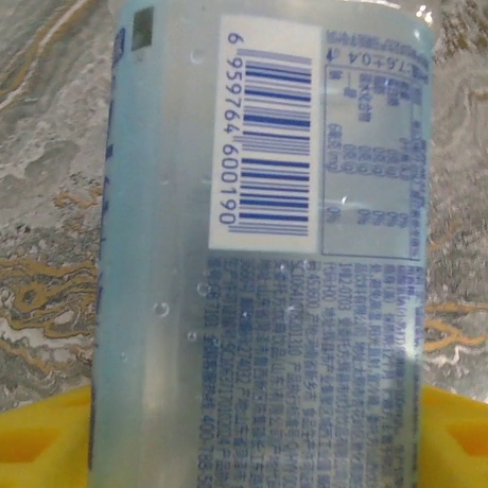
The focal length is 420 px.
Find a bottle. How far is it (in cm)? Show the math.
Pixel: (259, 258)
Opposite edges: (102, 243), (425, 254)
Span in pixels = sqrt((425 - 102)**2 + (254 - 243)**2) = 323 px
True span ~ 4.7 cm
Distance from the camera = focal length * true span / span in pixels = 420 * 4.7 / 323 = 6.1 cm
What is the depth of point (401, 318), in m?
0.060
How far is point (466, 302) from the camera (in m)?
0.122
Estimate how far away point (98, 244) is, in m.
0.110
